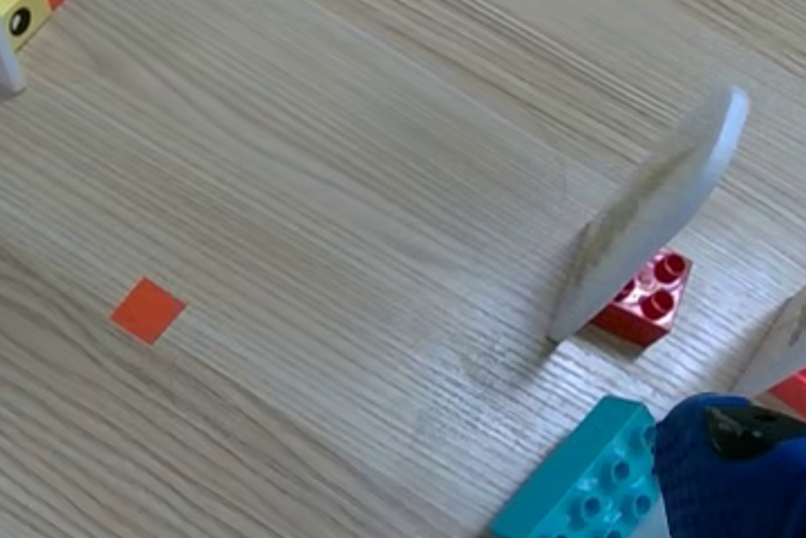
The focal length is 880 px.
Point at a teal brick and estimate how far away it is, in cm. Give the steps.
Pixel: (569, 518)
Endpoints: (545, 460), (631, 532)
Span in pixels = √((631 - 545)² + (532 - 460)²) = 112 px
Physical span ≈ 3.7 cm
Distance from the camera = focal length × physical span / span in pixels = 880 × 3.7 / 112 = 29.1 cm
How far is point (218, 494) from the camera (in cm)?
30.6
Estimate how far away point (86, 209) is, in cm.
32.8
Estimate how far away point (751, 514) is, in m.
0.095
